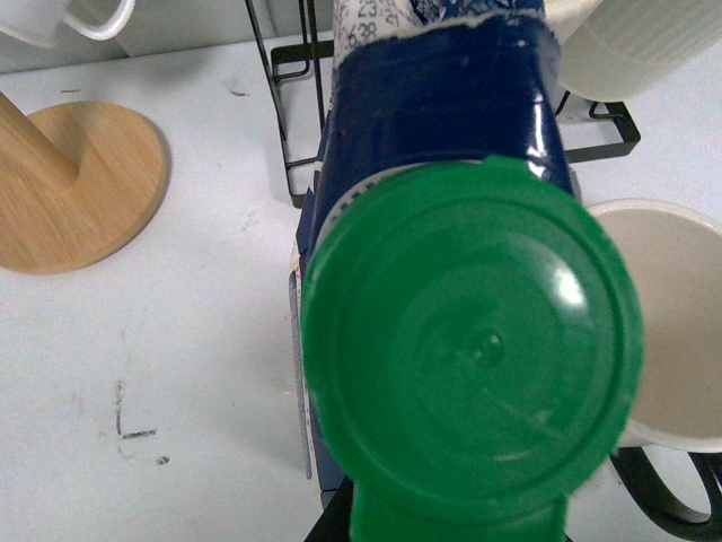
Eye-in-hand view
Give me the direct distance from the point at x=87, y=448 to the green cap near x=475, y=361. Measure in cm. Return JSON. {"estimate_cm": 23.5}
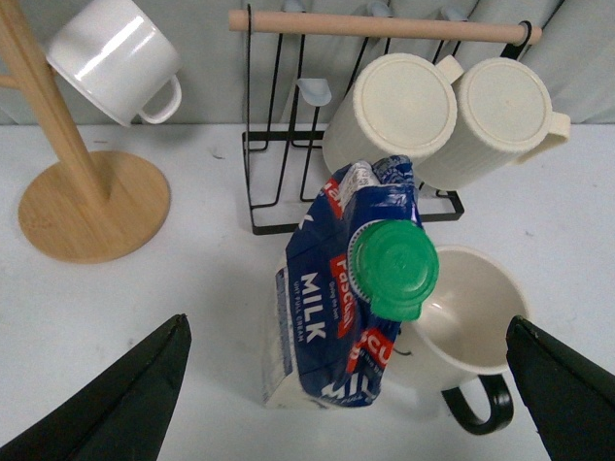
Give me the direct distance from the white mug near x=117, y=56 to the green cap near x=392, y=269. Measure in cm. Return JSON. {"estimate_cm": 22.9}
